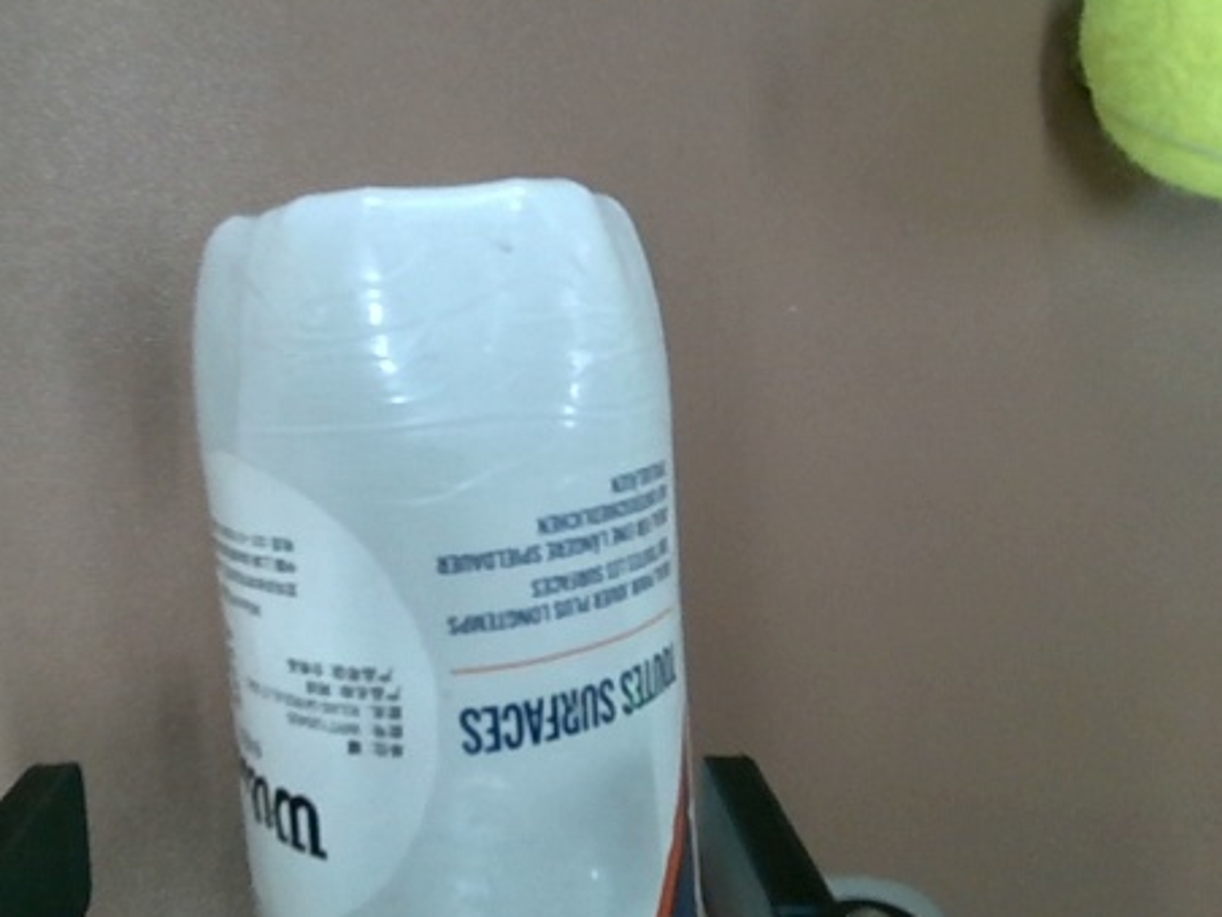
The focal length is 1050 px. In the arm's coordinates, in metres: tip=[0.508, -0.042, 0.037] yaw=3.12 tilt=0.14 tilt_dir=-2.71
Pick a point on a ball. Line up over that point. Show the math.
Ball: at (1199, 39)
Going straight down, the gripper lands at: (394, 777)
Offset right in the picture: about 0.141 m
Offset up in the picture: about 0.119 m
Picture right, in the arm's axes = (cos(yaw), sin(yaw)) = (cos(3.12), sin(3.12)) = (-1.000, 0.022)
Picture up, in the arm's axes = (-sin(yaw), cos(yaw)) = (-0.022, -1.000)
Move = offset right * picture right + offset up * picture up = 0.141 * (-1.000, 0.022) + 0.119 * (-0.022, -1.000) = (-0.144, -0.116) m
Goal = tip + move = (0.508, -0.042) + (-0.144, -0.116) = (0.364, -0.158) m
Distance to move = sqrt((-0.144)^2 + (-0.116)^2) = 0.185 m
Lined up to begin with (within 0.02 m)? 0.185 >= 0.02, so no
